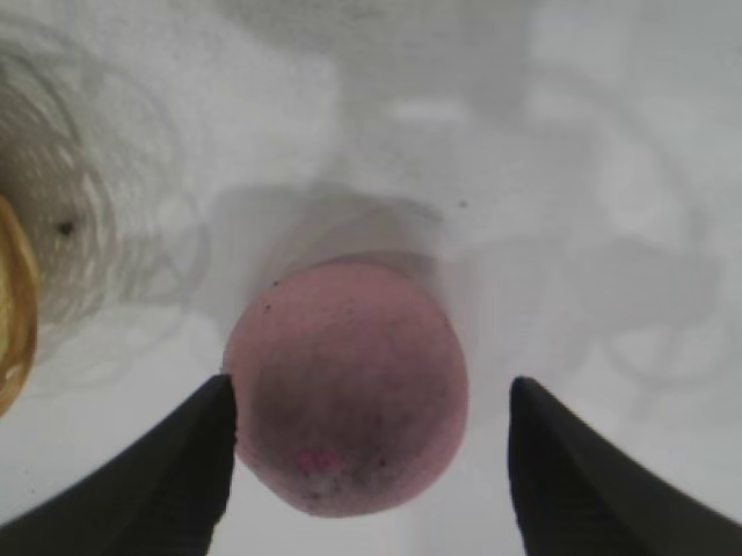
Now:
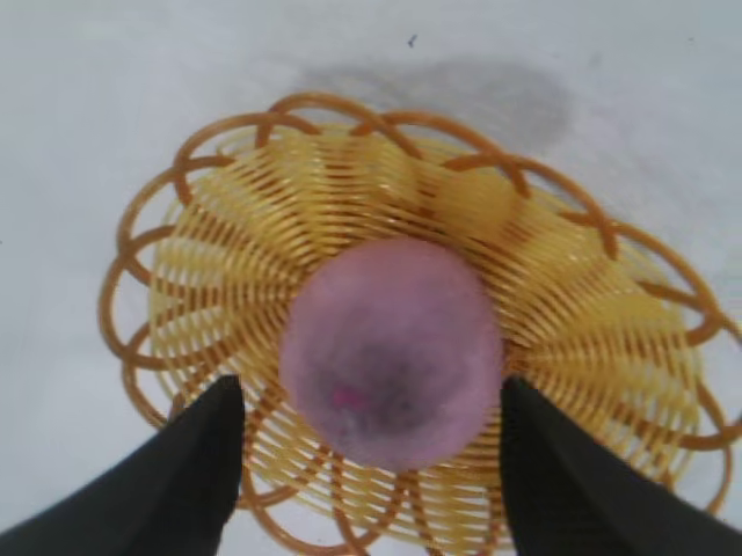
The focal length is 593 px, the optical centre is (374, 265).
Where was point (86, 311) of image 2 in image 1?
out of view
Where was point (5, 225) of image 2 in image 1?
out of view
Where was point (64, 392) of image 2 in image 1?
out of view
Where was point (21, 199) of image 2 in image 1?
out of view
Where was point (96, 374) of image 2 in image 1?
out of view
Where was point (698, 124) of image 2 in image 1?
out of view
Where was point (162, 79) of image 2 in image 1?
out of view
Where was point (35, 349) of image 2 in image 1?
out of view
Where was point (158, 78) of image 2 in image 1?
out of view
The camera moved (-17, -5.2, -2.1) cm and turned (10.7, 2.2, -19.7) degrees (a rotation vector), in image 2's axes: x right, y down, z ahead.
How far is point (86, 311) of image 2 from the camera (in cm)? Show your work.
In image 1: out of view, so can't triangulate
Depth ~ 23.0 cm
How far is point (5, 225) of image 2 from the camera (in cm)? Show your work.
In image 1: out of view, so can't triangulate
Depth ~ 23.0 cm
